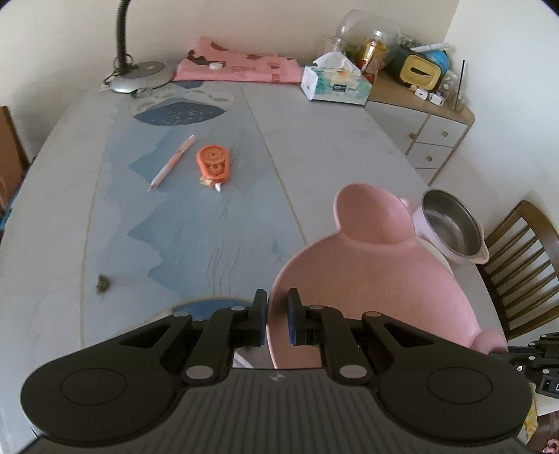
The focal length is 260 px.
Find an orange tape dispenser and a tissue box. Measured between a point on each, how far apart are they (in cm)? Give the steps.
Orange tape dispenser: pixel (213, 162), depth ≈ 37.1 cm
Tissue box: pixel (335, 84), depth ≈ 54.3 cm
Offset across the image ≈ 34.4 cm
Depth offset = 54.3 - 37.1 = 17.2 cm
Distance = √(offset across the image² + depth offset²) = √(34.4² + 17.2²) = 38.5 cm
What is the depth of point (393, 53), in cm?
73.5
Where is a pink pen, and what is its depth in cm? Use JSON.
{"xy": [171, 164], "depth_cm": 36.5}
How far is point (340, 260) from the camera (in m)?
0.180
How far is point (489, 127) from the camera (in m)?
0.718
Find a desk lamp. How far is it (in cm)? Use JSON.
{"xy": [143, 75], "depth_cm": 50.8}
